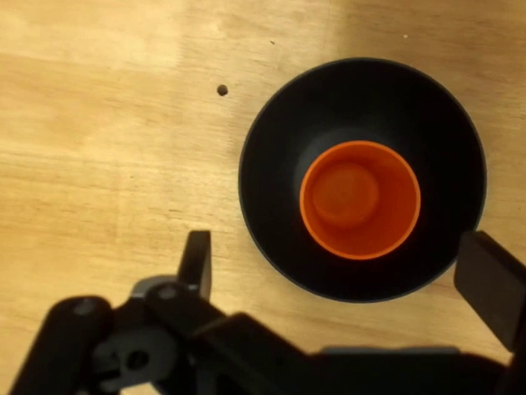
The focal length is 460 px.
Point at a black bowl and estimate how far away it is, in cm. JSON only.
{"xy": [433, 133], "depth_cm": 35.7}
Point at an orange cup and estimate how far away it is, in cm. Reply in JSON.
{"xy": [358, 200], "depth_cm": 38.7}
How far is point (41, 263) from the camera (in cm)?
43.2
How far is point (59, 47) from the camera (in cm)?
42.1
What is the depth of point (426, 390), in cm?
8.5
